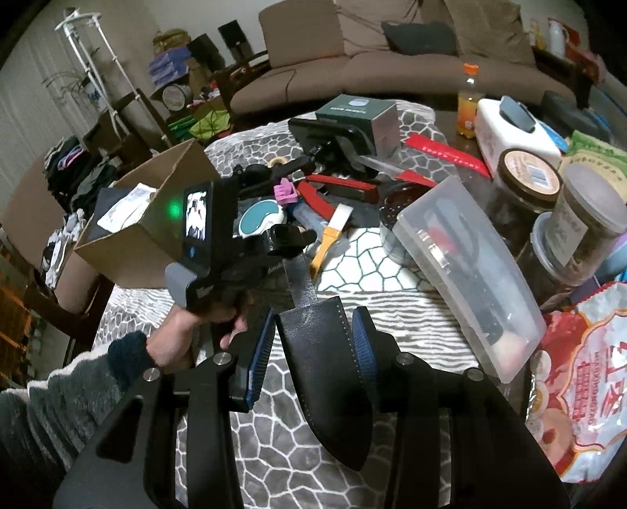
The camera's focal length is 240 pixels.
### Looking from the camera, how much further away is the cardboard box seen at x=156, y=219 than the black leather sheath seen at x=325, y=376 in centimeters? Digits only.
14.7

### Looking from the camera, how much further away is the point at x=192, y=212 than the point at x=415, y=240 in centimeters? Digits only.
3.5

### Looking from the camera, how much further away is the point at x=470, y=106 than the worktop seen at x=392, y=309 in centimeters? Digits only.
7.9

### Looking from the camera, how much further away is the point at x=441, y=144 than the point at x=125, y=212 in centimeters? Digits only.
5.3

